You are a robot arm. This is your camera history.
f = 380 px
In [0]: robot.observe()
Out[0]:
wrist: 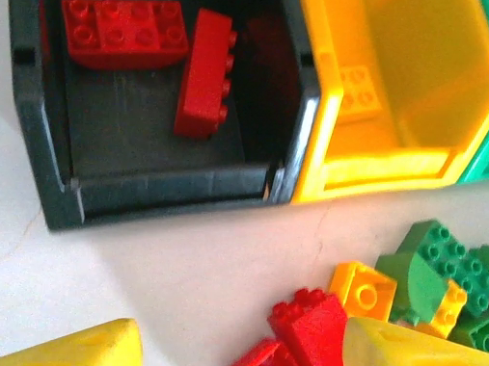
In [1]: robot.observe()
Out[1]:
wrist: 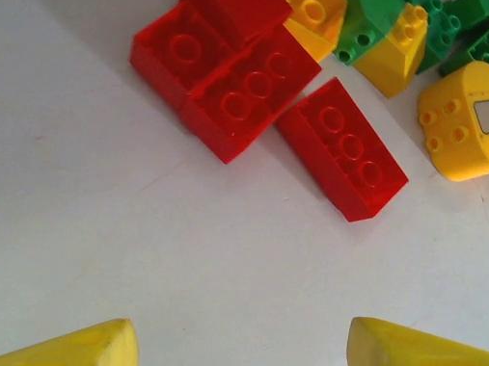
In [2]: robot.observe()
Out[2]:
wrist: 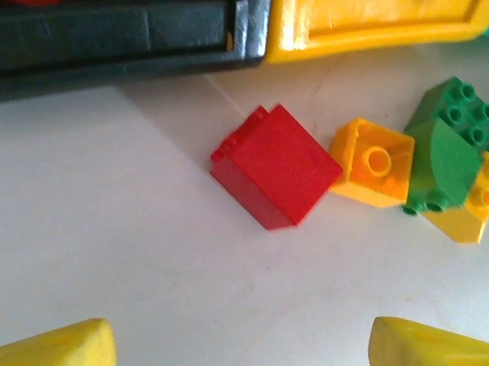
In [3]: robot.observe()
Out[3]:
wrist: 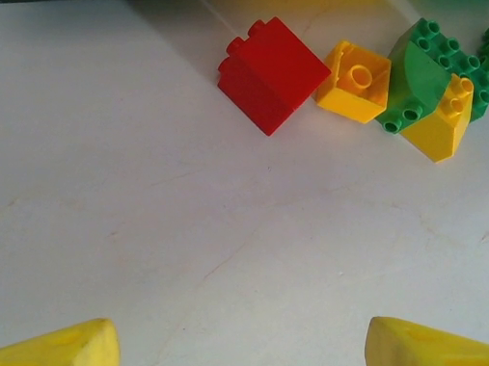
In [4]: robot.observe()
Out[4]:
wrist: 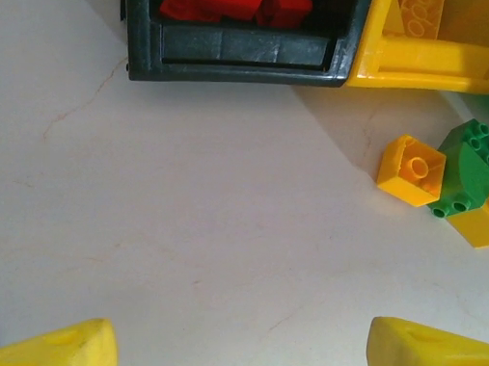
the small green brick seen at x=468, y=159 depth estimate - 9 inches
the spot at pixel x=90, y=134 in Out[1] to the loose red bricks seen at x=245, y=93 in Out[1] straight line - 3 inches
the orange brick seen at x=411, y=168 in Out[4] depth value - 9 inches
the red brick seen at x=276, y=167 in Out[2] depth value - 6 inches
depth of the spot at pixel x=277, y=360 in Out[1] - 7 inches
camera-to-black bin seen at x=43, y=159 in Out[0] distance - 6 inches
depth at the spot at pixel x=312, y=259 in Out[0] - 9 inches
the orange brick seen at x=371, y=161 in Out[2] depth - 7 inches
